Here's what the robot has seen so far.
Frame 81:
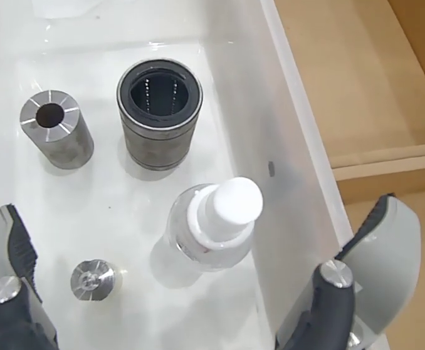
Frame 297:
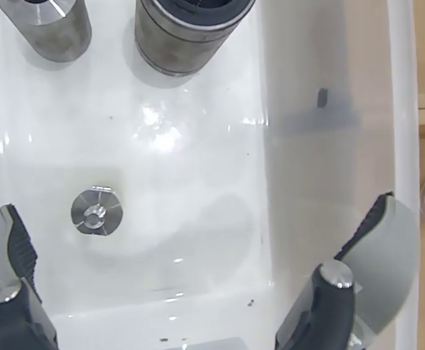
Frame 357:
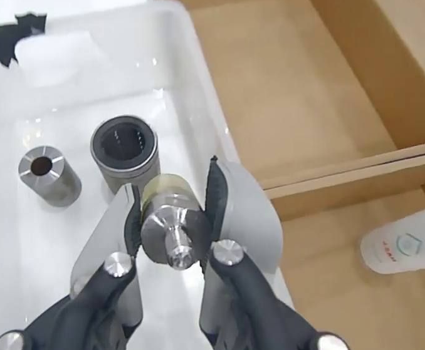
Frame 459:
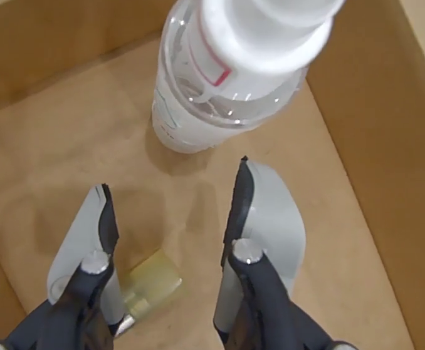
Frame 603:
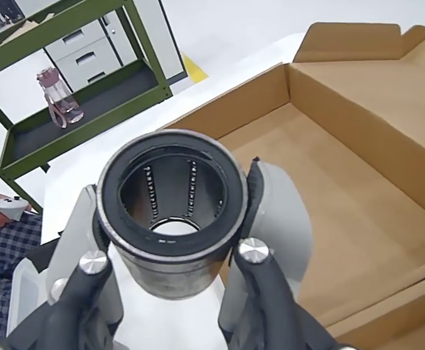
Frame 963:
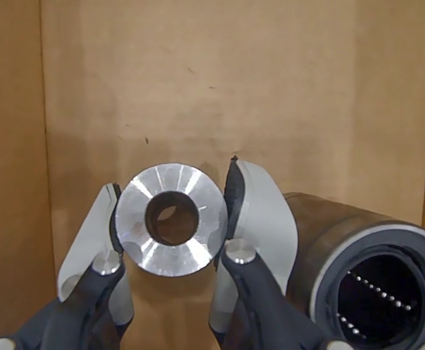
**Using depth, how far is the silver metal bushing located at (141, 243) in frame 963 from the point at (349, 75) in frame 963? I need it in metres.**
~0.134 meters.

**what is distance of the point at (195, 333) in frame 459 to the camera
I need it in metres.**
~0.172 meters.

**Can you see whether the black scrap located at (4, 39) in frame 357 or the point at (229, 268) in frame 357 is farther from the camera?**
The black scrap located at (4, 39) in frame 357.

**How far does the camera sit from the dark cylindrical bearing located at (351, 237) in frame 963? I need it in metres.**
~0.095 meters.

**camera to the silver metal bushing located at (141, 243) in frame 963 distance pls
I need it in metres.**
~0.100 meters.

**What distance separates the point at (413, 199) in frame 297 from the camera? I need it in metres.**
~0.123 meters.

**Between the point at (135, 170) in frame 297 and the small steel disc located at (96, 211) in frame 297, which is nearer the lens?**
The small steel disc located at (96, 211) in frame 297.

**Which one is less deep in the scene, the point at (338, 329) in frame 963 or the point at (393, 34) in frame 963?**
The point at (338, 329) in frame 963.

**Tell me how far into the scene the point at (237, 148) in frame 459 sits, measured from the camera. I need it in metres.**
~0.178 meters.

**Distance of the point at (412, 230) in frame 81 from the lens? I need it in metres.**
~0.096 meters.

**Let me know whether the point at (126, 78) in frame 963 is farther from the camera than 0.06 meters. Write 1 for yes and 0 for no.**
1

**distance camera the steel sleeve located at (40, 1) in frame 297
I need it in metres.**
~0.130 meters.

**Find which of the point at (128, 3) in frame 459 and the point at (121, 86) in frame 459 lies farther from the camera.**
The point at (121, 86) in frame 459.

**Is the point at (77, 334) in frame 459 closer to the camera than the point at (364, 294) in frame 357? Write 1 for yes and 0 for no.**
1

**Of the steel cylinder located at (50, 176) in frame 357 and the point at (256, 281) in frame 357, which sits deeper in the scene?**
The steel cylinder located at (50, 176) in frame 357.

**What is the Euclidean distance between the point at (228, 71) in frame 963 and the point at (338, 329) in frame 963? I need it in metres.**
~0.120 meters.

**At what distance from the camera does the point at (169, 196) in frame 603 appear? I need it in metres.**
~0.138 meters.

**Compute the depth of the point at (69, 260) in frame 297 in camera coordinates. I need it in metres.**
~0.180 meters.

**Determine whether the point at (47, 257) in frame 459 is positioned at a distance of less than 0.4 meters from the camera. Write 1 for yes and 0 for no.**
1

